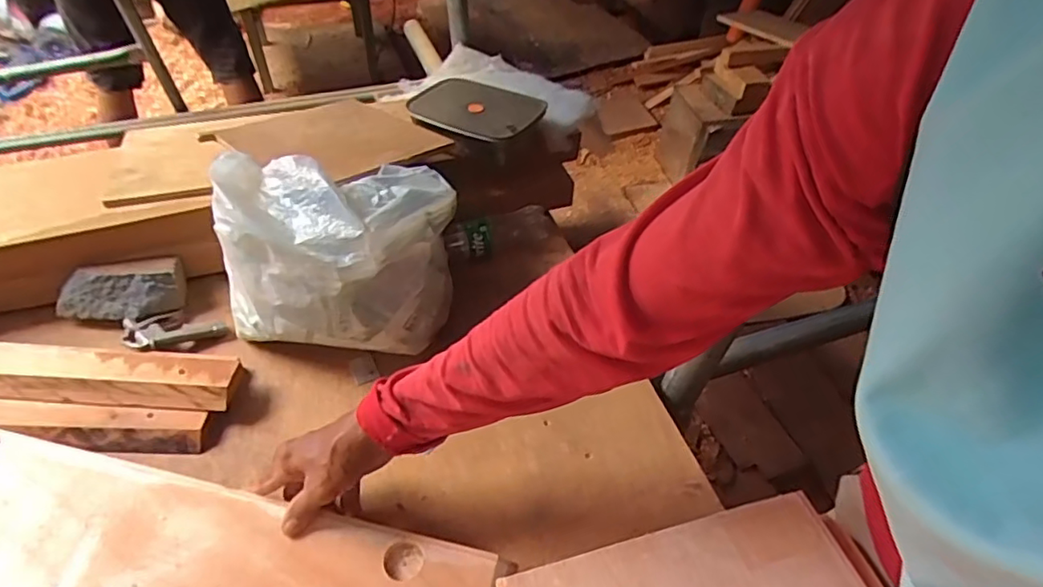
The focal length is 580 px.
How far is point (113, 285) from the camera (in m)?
0.711
